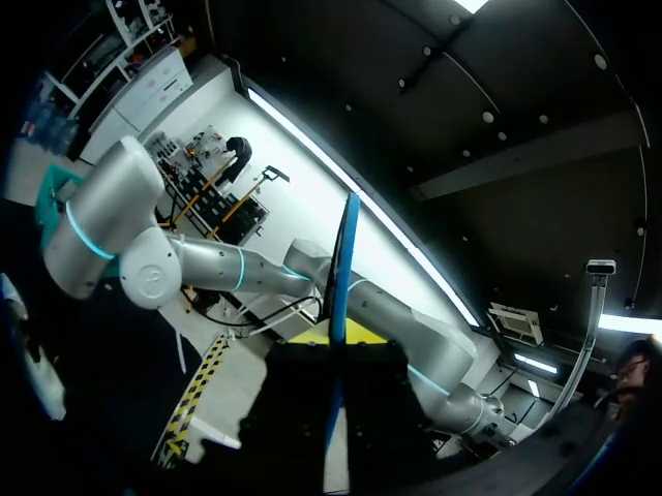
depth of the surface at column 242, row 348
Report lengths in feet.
7.0 ft

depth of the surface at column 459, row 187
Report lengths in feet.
7.2 ft

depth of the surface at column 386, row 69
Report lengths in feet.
6.0 ft

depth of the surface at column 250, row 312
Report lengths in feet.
9.6 ft

